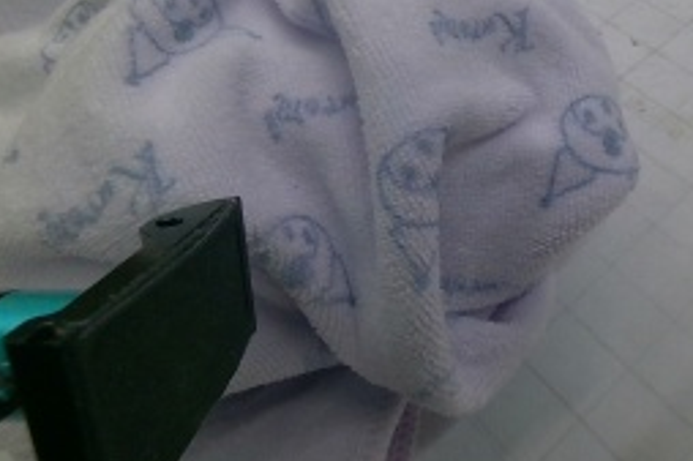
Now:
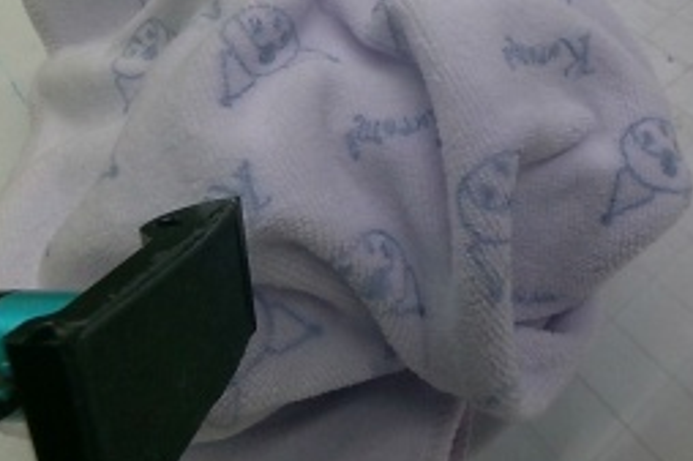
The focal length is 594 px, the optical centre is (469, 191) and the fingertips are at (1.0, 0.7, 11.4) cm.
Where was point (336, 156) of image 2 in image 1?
[253, 137]
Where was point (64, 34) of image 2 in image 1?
[1, 21]
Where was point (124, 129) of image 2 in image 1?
[28, 112]
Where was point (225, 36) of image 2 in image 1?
[134, 11]
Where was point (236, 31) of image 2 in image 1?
[146, 6]
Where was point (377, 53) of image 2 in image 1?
[305, 30]
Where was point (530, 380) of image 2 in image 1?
[469, 372]
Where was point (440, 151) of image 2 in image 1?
[362, 130]
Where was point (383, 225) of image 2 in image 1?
[307, 210]
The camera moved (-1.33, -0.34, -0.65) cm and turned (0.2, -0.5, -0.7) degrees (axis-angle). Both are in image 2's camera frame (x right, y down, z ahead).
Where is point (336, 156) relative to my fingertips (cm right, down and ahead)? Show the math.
In image 1: (253, 137)
Lens distortion: small
Without the rotation = (253, 137) rotated by (-0.2, 0.5, 0.7) degrees = (260, 137)
Shift in x = 260 - 336 = -76 px
Pixels from centre = 260 - 469 = -209 px
Depth = (focal length * move right - pixels from centre * move ahead) / shift = (594 * (-1.33) - (-209) * (-0.65)) / (-76) = (-790.02 - 135.85) / (-76) = -925.87 / (-76) = 12.2 cm
Right of the camera = (x - centre x) * depth / focal length = (336 - 469) * 12.2 / 594 = -2.7 cm
Down from the camera = (y - centre y) * depth / focal length = (156 - 191) * 12.2 / 594 = -0.7 cm
From the fingertips = (right, down, depth) - fingertips = (-2.7, -0.7, 12.2) - (1.0, 0.7, 11.4) = (-3.7, -1.4, 0.8) cm
Would the fingertips close on that exact spot? maybe
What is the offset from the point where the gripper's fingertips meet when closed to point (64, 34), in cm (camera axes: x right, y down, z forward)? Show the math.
In image 1: (1, 21)
Lens distortion: small
Without the rotation = (1, 21) rotated by (-0.2, 0.5, 0.7) degrees = (12, 19)
Shift in x = 12 - 64 = -52 px
Pixels from centre = 12 - 469 = -457 px
Depth = (focal length * move right - pixels from centre * move ahead) / shift = (594 * (-1.33) - (-457) * (-0.65)) / (-52) = (-790.02 - 297.05) / (-52) = -1087.07 / (-52) = 20.9 cm
Right of the camera ≈ -14.4 cm
Down from the camera ≈ -5.6 cm
From the fingertips = (right, down, depth) - fingertips = (-14.4, -5.6, 20.9) - (1.0, 0.7, 11.4) = (-15.4, -6.3, 9.5) cm
Would the fingertips close on that exact spot? no
